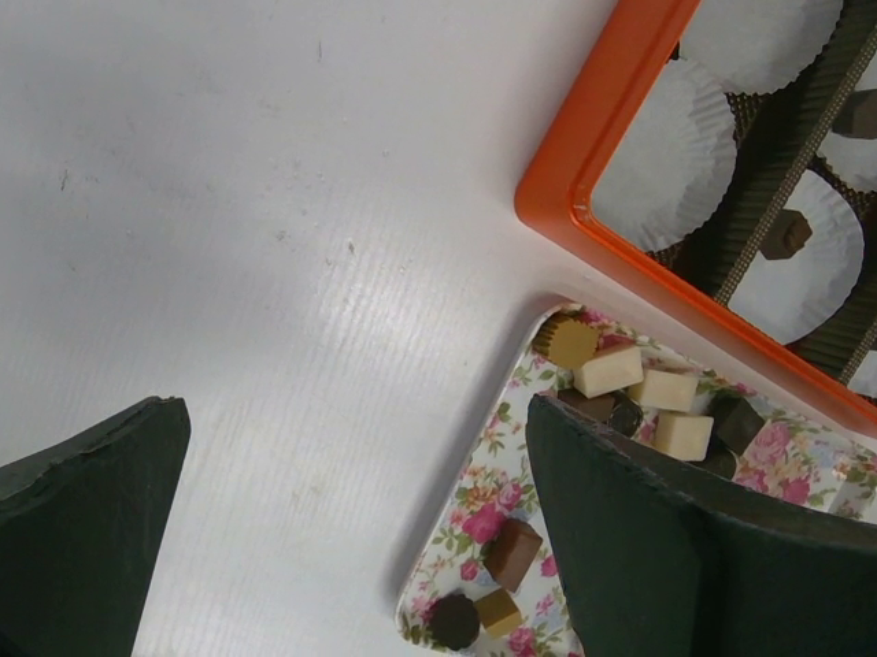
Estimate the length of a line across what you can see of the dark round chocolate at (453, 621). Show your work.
Actual size ≈ 2.8 cm
Opposite edges: (429, 621), (478, 621)
Size in pixels = 478 - 429 = 49 px
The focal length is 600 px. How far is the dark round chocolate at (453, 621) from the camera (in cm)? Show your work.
Distance = focal length · actual size / size in pixels = 600 · 2.8 / 49 = 34.3 cm
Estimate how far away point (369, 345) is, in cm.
30.8
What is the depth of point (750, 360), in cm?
34.1
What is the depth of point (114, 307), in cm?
27.5
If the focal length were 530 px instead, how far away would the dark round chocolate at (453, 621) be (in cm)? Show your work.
Distance = focal length · actual size / size in pixels = 530 · 2.8 / 49 = 30.3 cm
